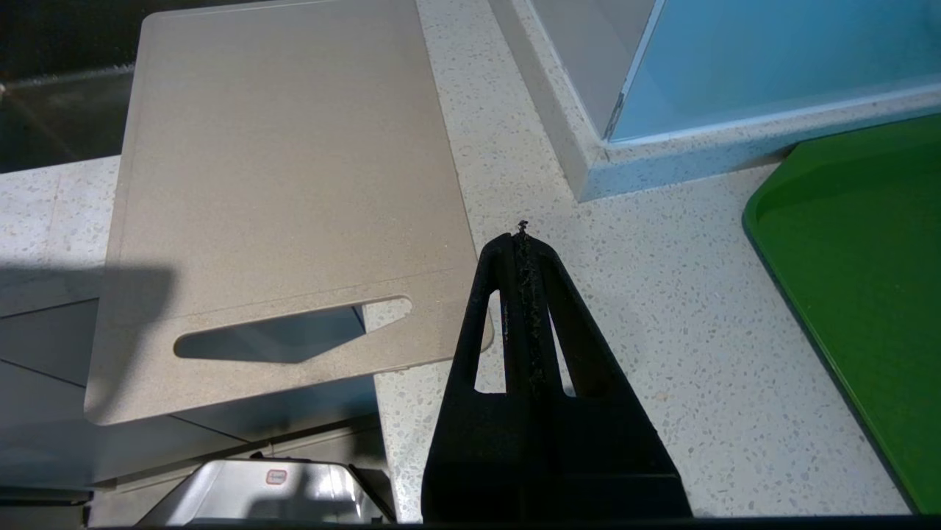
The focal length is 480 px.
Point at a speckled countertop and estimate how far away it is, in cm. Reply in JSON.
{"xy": [661, 310], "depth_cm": 31.9}
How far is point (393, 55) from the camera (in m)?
0.394
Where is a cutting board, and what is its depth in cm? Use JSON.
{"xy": [287, 183], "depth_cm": 33.9}
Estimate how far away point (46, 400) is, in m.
0.542
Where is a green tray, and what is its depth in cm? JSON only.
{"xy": [867, 280], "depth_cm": 33.7}
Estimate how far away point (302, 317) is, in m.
0.303
